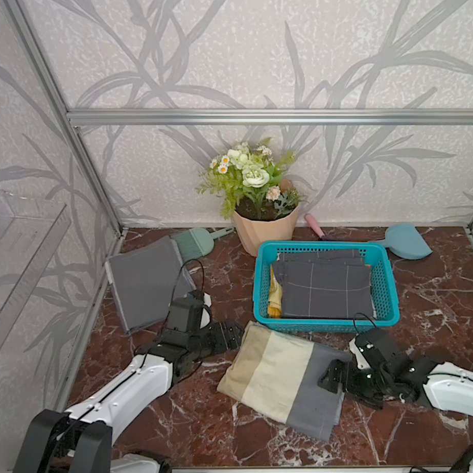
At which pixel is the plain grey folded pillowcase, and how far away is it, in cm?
(154, 270), 110.3 cm
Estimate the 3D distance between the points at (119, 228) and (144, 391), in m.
0.827
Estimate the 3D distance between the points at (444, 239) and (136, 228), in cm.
100.9
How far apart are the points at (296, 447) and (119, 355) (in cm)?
49.0
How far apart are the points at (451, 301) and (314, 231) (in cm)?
45.3
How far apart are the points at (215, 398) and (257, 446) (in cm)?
14.4
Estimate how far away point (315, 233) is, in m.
1.207
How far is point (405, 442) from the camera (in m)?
0.823
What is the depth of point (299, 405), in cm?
86.5
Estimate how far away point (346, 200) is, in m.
1.212
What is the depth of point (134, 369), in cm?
57.4
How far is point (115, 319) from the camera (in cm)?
102.0
